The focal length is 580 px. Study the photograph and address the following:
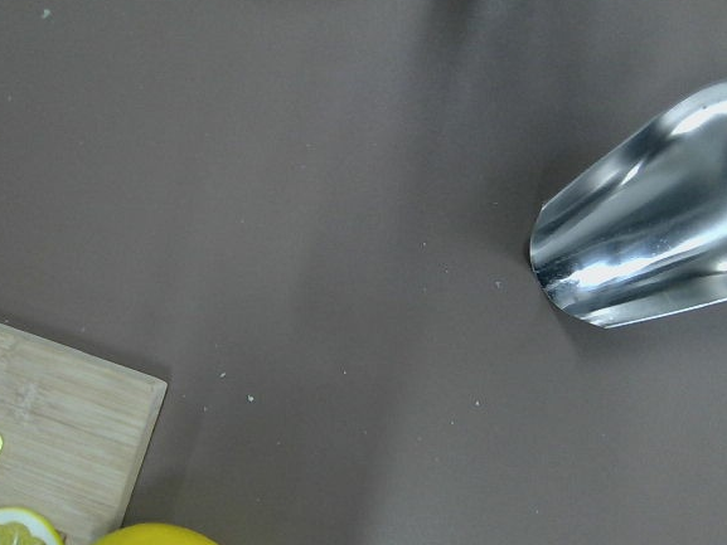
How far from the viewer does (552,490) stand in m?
0.295

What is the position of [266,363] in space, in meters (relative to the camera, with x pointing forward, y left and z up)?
(0.310, 0.052, -0.048)

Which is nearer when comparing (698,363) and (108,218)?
(698,363)

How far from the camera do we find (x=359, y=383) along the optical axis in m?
0.306

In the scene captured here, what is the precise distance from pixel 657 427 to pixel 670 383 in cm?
2.4

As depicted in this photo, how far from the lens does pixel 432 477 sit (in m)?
0.299

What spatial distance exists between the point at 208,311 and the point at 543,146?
201 mm

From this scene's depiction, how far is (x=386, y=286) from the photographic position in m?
0.310

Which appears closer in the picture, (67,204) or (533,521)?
(533,521)

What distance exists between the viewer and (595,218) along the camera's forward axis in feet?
0.945

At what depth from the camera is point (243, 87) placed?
12.81 inches

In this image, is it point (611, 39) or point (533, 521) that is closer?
point (533, 521)

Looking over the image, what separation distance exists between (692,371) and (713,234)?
7.2cm

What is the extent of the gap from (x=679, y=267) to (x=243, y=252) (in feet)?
0.725

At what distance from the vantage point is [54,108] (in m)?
0.332

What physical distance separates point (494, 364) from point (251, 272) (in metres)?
0.138

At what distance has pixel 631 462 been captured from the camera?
0.294 m

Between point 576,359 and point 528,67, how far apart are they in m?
0.158

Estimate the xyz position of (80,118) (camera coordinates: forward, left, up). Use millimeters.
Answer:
(330, 159, 86)

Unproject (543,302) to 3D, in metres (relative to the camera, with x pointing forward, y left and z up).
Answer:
(0.304, -0.094, -0.016)

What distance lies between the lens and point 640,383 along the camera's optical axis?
29.7cm
